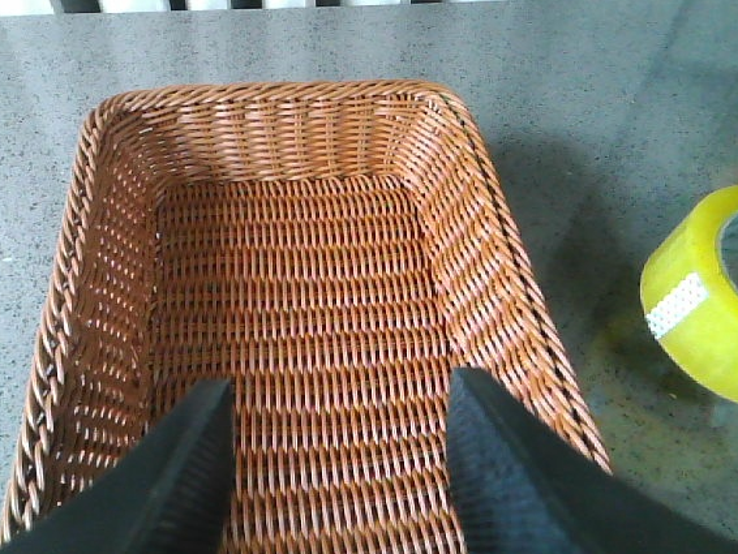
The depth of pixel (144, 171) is 0.417 metres.
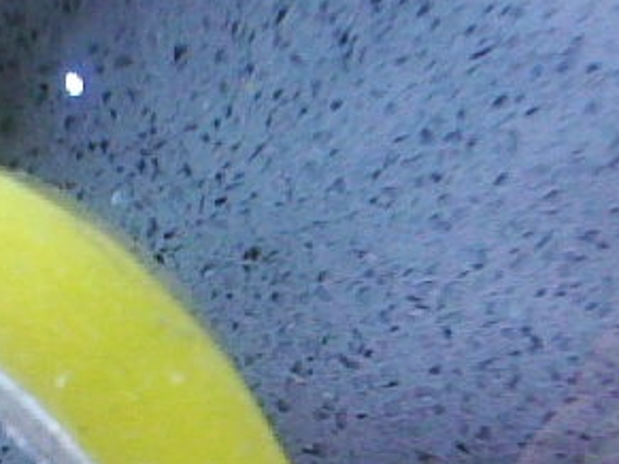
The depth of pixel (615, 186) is 0.195 metres.
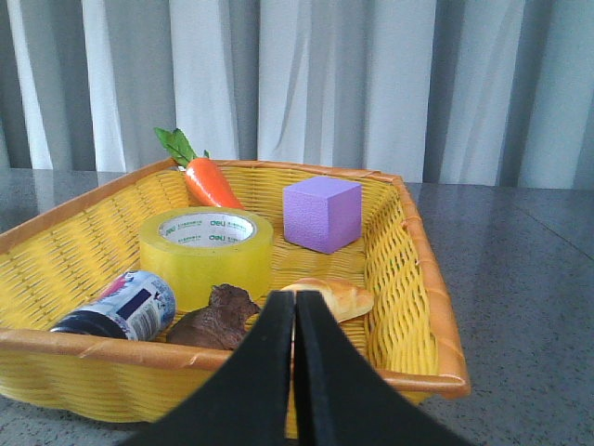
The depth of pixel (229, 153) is 0.751 metres.
